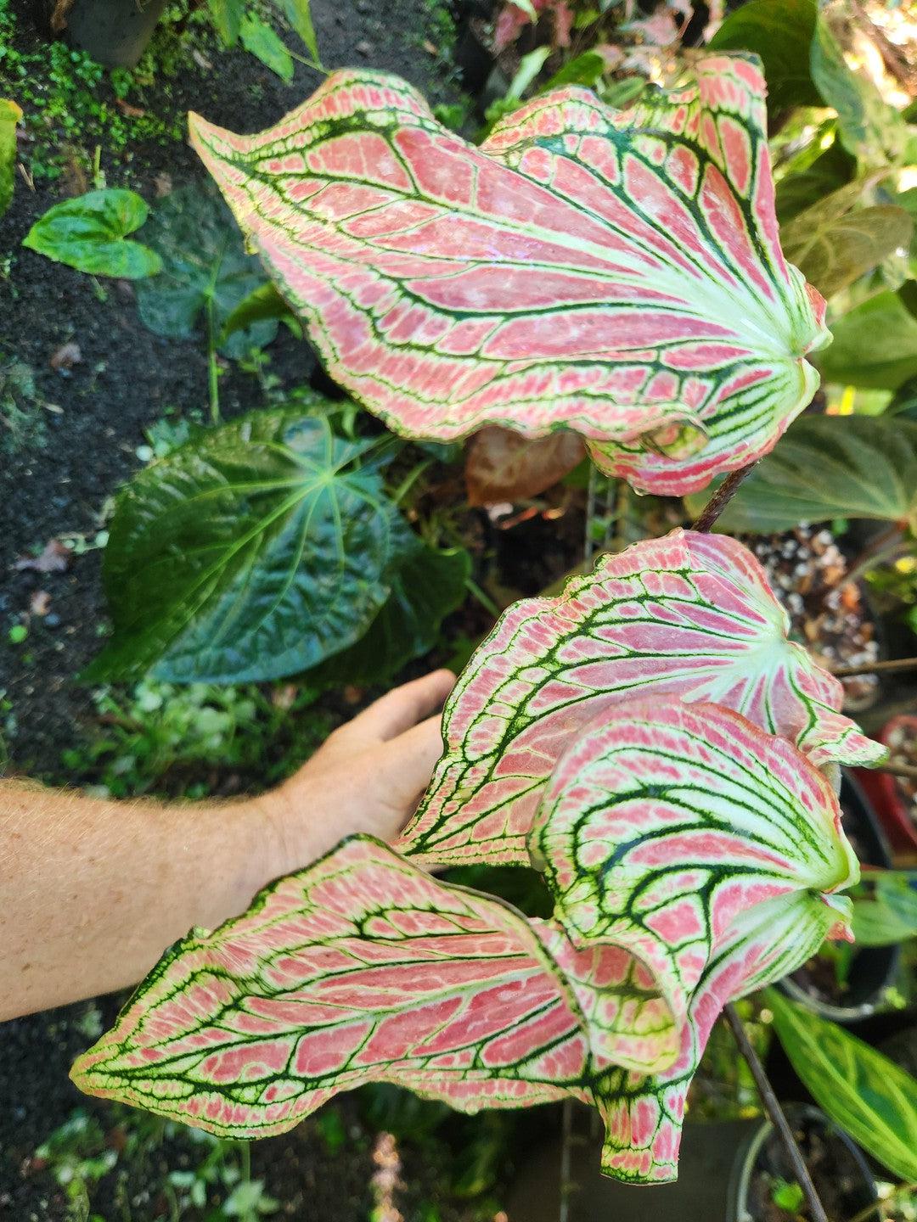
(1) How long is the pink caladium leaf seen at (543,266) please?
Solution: 9.9 inches.
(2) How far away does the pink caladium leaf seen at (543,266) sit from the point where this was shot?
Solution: 14.6 inches.
